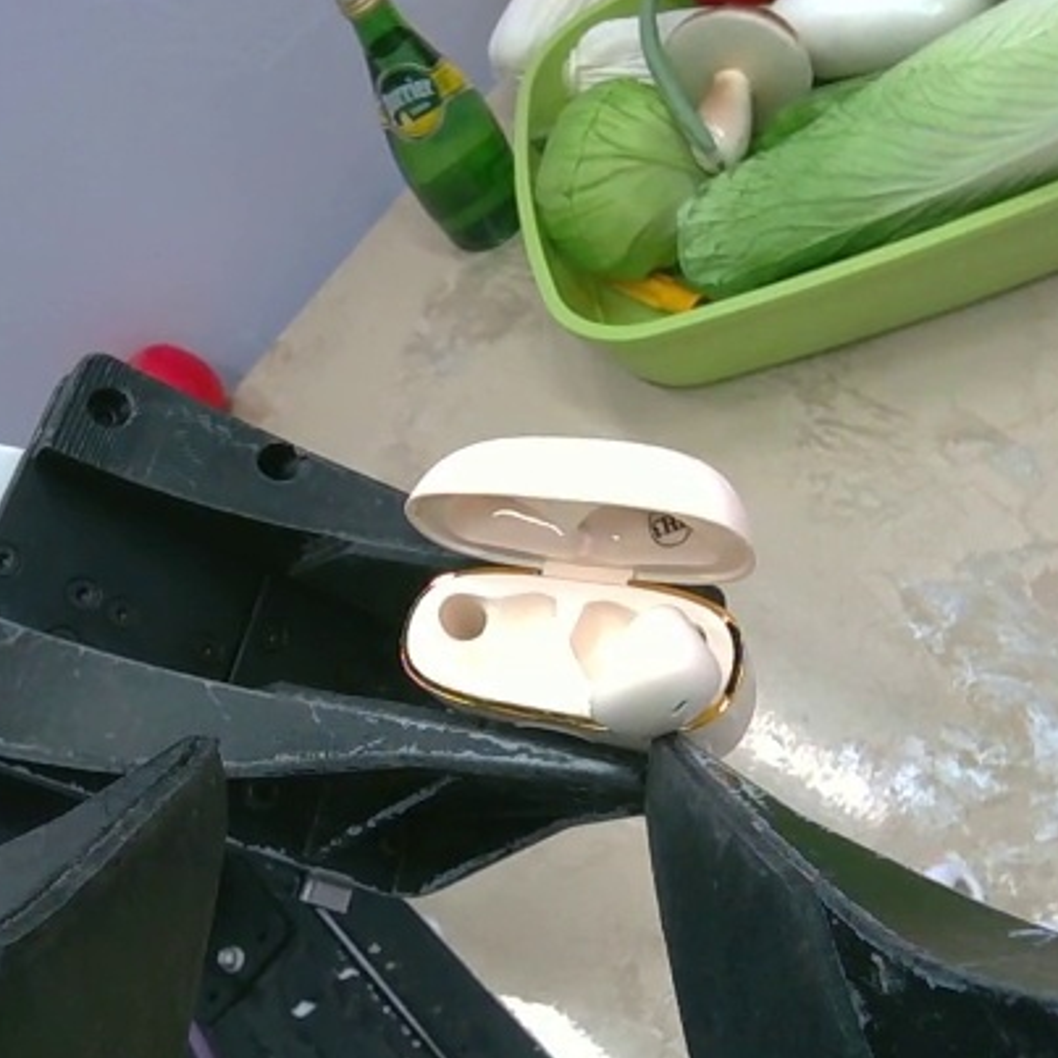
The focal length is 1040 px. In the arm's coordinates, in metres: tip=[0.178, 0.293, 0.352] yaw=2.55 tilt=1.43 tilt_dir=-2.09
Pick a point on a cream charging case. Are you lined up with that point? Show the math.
Cream charging case: pixel (592, 526)
Where the gripper would land if it went straight down: (464, 782)
Gap right in the image ≈ 0.028 m
Gap up in the image ≈ 0.031 m
Image right, in the arm's axes = (cos(yaw), sin(yaw)) = (cos(2.55), sin(2.55)) = (-0.830, 0.558)
Image up, in the arm's axes = (-sin(yaw), cos(yaw)) = (-0.558, -0.830)
Move = gap right × image right + gap up × image up = 0.028 × (-0.830, 0.558) + 0.031 × (-0.558, -0.830) = (-0.041, -0.010) m
New position = tip + move = (0.178, 0.293) + (-0.041, -0.010) = (0.137, 0.283) m
Length of the move = √((-0.041)² + (-0.010)²) = 0.042 m
Lined up (within 0.02 m)? 0.042 ≥ 0.02, so no
